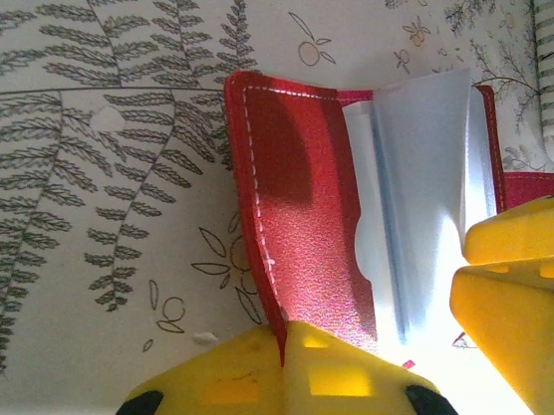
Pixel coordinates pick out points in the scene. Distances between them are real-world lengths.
Distance from the spot at pixel (258,232) to the spot at pixel (97,399)? A rough figure will do.
It comes to 2 inches.
How far back from the lens is the spot at pixel (528,222)? A rough figure will do.
Maybe 6 inches.
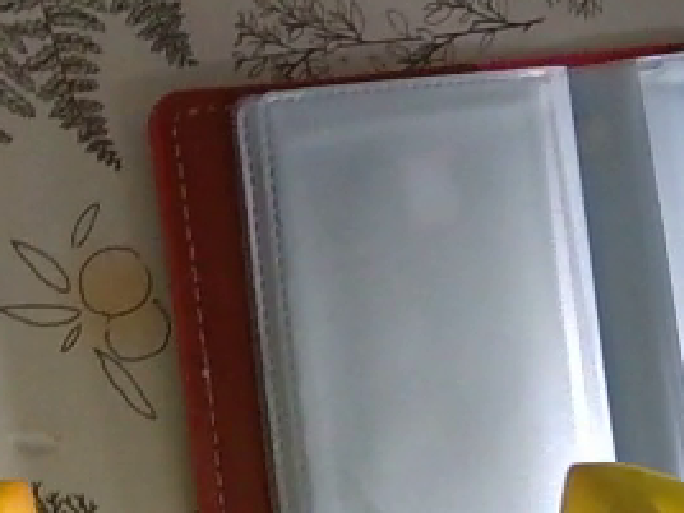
Distance from the spot at pixel (624,105) to the spot at pixel (195,47)? A rough figure will do.
It comes to 3 inches.
How far back from the lens is the spot at pixel (453,213)? A rough figure will do.
Maybe 6 inches.
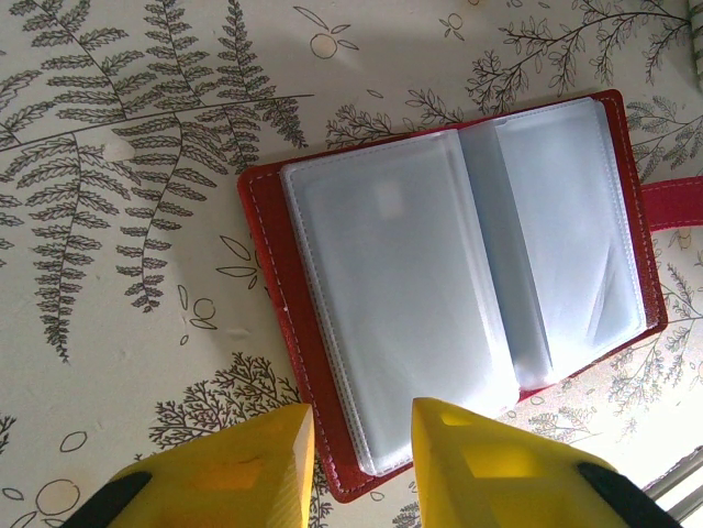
Distance from the spot at pixel (324,156) to the spot at pixel (310,342)? A rough figure will do.
It comes to 2 inches.
How far back from the lens is the spot at pixel (64,129)? A rough figure will do.
Maybe 4 inches.
